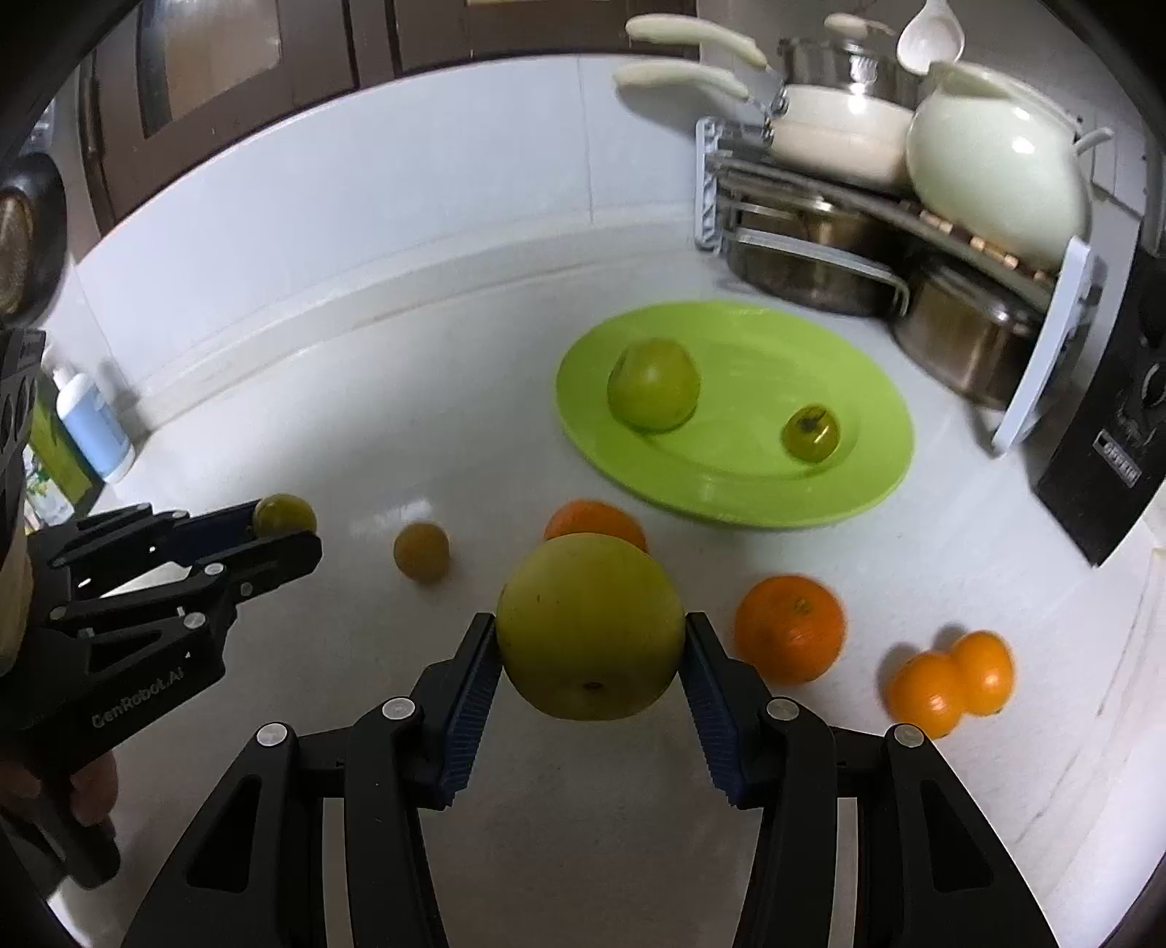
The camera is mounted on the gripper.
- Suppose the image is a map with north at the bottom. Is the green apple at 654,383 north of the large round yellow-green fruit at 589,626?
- No
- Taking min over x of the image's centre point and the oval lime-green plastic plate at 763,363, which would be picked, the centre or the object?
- The centre
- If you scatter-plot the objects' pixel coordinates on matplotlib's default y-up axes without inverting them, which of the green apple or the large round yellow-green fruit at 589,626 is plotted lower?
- The green apple
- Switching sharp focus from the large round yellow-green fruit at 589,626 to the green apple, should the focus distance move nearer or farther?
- Farther
